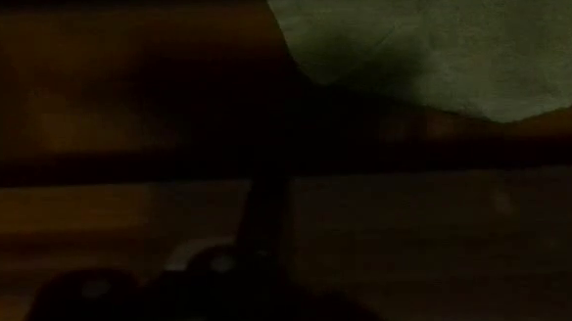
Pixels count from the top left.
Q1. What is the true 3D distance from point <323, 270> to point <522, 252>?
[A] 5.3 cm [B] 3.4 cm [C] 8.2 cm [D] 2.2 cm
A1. A

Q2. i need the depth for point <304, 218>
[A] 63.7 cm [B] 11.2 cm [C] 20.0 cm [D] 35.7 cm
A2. C

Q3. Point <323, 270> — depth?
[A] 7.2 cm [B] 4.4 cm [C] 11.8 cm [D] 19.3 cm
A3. D

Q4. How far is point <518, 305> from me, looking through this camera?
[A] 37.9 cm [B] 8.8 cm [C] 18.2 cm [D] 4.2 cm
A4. C

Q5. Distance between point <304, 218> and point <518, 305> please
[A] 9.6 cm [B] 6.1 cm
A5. B

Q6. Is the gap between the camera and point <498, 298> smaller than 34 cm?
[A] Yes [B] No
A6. A

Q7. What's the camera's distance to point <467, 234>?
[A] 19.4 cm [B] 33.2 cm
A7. A

